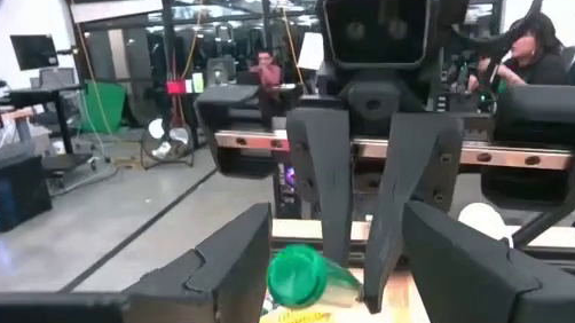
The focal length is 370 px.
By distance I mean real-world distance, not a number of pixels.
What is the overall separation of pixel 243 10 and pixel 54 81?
7.349 feet

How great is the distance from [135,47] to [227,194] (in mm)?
2754

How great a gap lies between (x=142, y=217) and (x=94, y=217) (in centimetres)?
43.9

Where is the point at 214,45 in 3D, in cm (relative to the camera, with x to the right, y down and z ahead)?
(-90.9, -146.4, 469.4)

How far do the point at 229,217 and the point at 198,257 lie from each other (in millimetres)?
3009

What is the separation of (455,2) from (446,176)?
0.242 feet

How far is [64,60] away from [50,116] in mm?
758

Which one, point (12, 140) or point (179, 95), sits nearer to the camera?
point (12, 140)

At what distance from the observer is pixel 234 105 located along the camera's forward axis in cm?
18.8

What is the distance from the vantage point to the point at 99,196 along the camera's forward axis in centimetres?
369.0

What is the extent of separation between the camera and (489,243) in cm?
7.6

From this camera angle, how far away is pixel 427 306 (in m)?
0.090

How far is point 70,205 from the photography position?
351.4 cm

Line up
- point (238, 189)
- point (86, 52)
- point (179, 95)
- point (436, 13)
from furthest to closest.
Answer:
point (86, 52), point (179, 95), point (238, 189), point (436, 13)

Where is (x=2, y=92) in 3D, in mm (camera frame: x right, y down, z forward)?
(-2717, -664, 3650)

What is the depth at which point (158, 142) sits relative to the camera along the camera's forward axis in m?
4.399

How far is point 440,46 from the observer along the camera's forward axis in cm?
16.4

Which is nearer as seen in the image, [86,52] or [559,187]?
[559,187]

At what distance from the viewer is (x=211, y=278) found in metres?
0.064

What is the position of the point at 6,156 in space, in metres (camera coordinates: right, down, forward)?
(-2.441, -0.046, 3.328)

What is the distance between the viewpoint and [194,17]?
4.745 meters

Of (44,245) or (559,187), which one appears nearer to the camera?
(559,187)

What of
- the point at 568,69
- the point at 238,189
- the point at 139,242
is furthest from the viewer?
the point at 238,189
